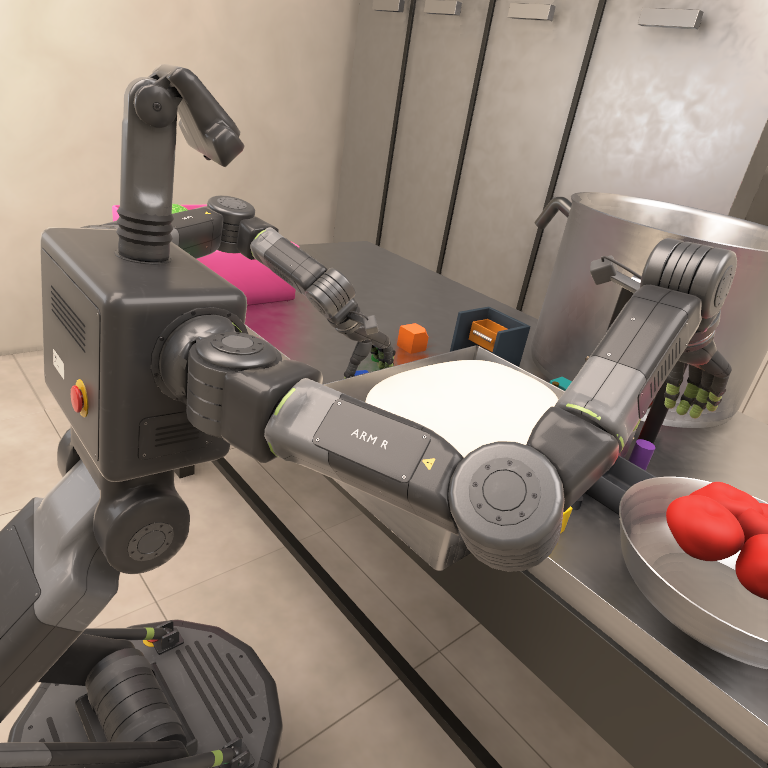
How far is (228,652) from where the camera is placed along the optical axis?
1349mm

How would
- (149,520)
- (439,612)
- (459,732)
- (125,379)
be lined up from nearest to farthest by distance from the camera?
(125,379) < (149,520) < (459,732) < (439,612)

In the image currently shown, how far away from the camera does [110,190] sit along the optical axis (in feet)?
9.318

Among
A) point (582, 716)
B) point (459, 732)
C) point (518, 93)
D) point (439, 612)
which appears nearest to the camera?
point (582, 716)

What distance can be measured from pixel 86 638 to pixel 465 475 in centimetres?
100.1

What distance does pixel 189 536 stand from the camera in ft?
6.526

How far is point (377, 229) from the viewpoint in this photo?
10.973 feet

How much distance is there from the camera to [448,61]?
2742mm

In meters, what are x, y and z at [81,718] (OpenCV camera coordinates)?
(-0.586, 0.648, 1.141)

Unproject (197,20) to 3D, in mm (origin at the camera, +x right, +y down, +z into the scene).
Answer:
(-873, -1702, 2757)

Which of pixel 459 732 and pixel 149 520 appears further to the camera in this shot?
pixel 459 732

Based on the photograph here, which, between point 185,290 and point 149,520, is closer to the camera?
point 185,290

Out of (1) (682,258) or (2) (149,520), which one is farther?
(2) (149,520)

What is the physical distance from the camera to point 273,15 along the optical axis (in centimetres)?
296.8

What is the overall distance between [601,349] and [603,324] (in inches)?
33.01

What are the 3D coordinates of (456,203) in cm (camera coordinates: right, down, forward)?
(35.4, -88.0, 287.1)

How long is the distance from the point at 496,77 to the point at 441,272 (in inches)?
36.02

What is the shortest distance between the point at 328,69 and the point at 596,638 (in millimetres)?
3289

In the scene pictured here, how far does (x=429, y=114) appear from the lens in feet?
9.484

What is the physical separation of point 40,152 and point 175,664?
7.653 ft

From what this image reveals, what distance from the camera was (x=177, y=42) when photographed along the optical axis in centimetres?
274.4

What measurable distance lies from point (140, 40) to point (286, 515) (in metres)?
2.210

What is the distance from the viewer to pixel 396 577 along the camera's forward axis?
196.7cm
